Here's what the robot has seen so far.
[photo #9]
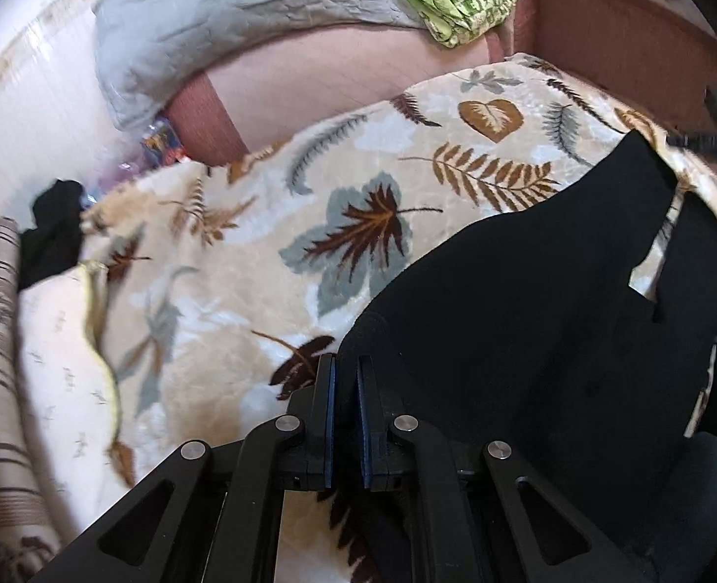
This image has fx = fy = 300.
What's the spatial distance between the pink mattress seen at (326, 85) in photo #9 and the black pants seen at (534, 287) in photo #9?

48.3 cm

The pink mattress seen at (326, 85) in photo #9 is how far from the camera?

44.5 cm

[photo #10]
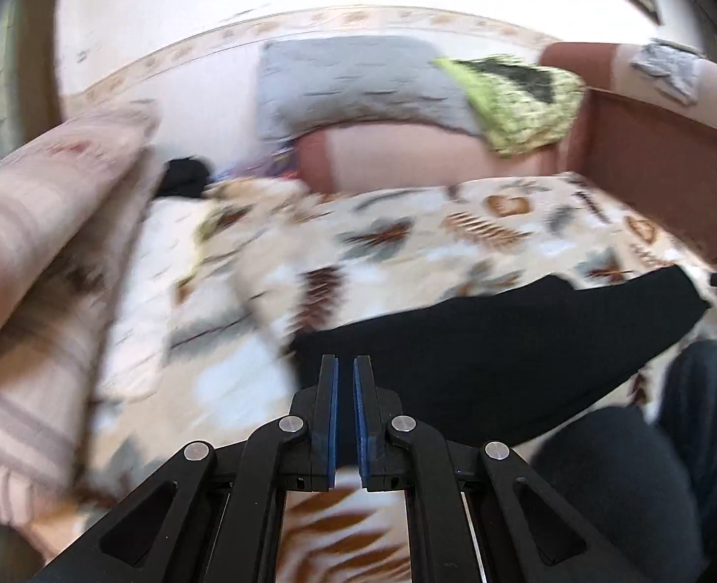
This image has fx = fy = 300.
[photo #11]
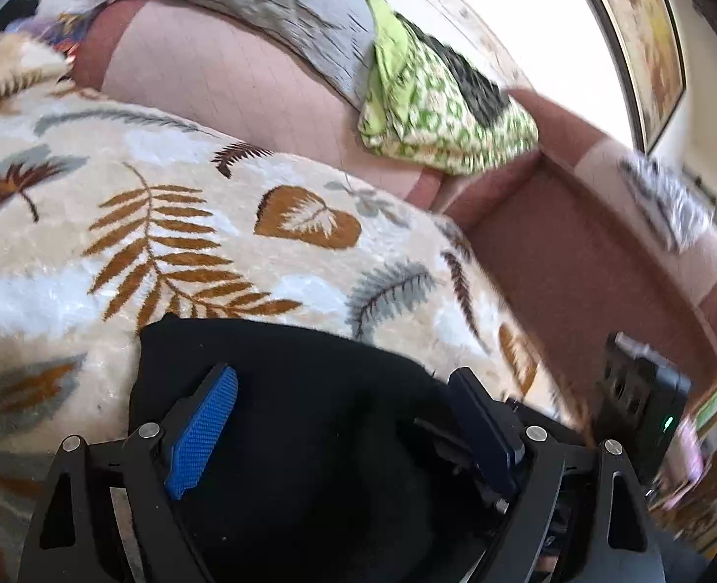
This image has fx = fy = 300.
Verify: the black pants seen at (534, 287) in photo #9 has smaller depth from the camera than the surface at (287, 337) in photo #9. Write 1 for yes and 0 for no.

1

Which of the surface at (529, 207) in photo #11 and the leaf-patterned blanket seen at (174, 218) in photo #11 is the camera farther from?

the surface at (529, 207) in photo #11

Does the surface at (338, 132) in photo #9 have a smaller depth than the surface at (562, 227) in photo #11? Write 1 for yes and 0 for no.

1

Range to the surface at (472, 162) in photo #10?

73.2 cm

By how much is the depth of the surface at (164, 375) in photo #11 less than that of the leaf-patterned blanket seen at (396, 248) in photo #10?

32.6 cm

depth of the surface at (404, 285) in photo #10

35.1 cm

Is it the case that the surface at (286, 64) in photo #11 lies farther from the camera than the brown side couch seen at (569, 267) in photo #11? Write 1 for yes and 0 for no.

0

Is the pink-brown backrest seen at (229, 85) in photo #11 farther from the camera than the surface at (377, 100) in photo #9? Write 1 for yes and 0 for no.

0

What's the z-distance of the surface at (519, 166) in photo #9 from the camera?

30.1 cm

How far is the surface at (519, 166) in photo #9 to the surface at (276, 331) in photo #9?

32.2 cm

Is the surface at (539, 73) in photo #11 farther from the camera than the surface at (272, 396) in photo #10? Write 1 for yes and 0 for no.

1

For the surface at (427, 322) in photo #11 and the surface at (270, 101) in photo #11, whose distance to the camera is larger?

the surface at (270, 101) in photo #11

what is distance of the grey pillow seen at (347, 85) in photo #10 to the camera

60.9 cm

